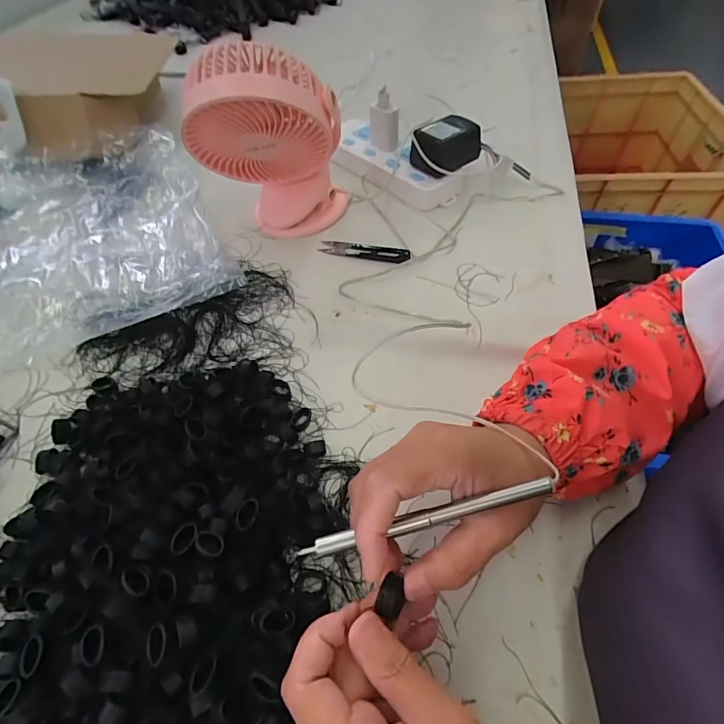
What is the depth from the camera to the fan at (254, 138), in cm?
43.5
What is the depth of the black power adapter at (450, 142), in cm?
51.0
